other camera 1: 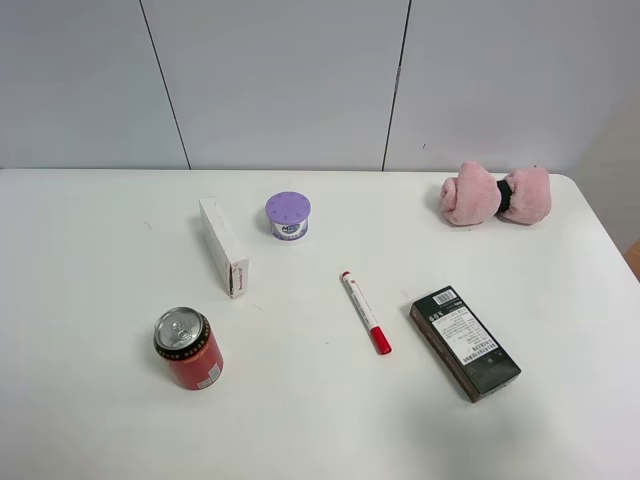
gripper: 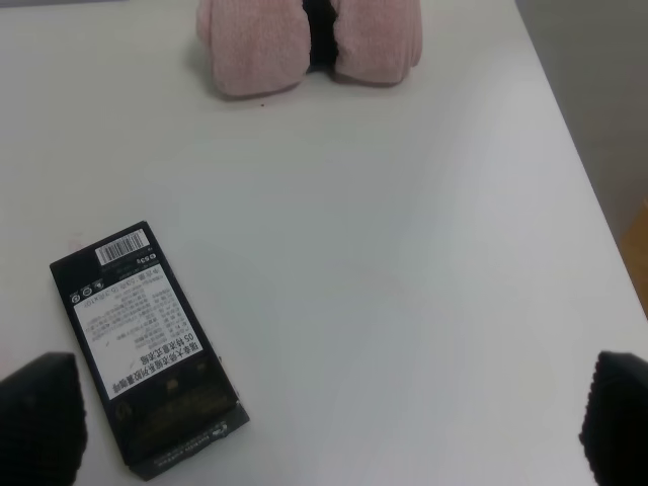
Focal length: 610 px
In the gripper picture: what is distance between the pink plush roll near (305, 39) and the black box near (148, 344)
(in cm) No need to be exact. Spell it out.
Twenty-seven centimetres.
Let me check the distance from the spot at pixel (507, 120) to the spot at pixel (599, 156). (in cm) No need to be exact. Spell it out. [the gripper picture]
Eighty-five centimetres.
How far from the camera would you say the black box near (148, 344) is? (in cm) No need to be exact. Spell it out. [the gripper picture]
Thirty-two centimetres.
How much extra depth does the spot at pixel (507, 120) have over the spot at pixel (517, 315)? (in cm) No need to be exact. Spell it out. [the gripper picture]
Eleven centimetres.
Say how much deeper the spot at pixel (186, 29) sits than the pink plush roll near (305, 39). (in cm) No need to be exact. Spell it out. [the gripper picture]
Nine centimetres.
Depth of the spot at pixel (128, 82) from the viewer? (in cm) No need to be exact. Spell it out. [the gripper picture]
Fifty-one centimetres.
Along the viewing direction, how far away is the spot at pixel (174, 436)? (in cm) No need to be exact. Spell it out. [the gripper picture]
Twenty-nine centimetres.
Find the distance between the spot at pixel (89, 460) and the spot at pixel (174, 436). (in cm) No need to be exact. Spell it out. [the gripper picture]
Six centimetres.
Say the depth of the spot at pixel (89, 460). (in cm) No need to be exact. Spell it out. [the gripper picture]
Thirty-one centimetres.
